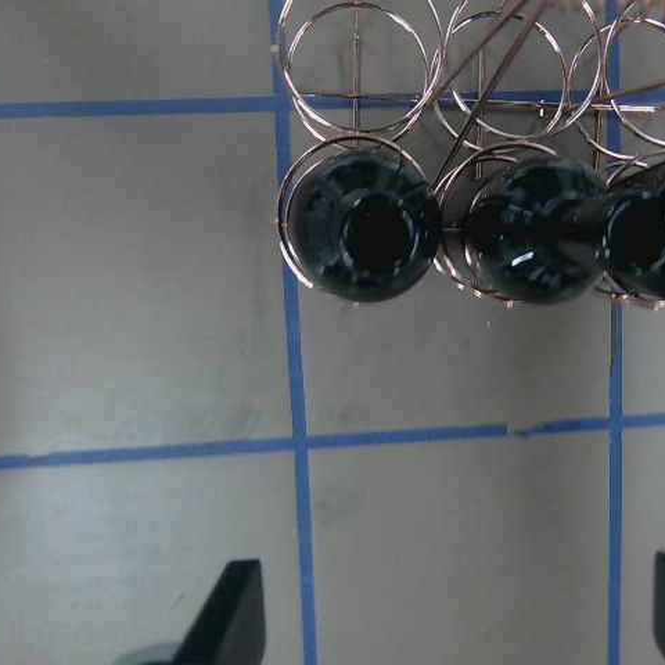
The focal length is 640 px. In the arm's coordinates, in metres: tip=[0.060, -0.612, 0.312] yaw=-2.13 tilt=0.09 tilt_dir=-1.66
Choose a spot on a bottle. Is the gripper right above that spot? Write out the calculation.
Bottle: at (380, 211)
Going straight down, the gripper lands at: (389, 391)
Offset right in the picture ≈ -0.013 m
Offset up in the picture ≈ 0.105 m
Picture right, in the arm's axes = (cos(yaw), sin(yaw)) = (cos(-2.13), sin(-2.13)) = (-0.531, -0.848)
Picture up, in the arm's axes = (-sin(yaw), cos(yaw)) = (0.848, -0.531)
Move = offset right · picture right + offset up · picture up = -0.013 · (-0.531, -0.848) + 0.105 · (0.848, -0.531) = (0.096, -0.045) m
New position = tip + move = (0.060, -0.612) + (0.096, -0.045) = (0.156, -0.657) m
Distance to move = √(0.096² + (-0.045)²) = 0.106 m
Lined up (within 0.02 m)? 0.106 ≥ 0.02, so no
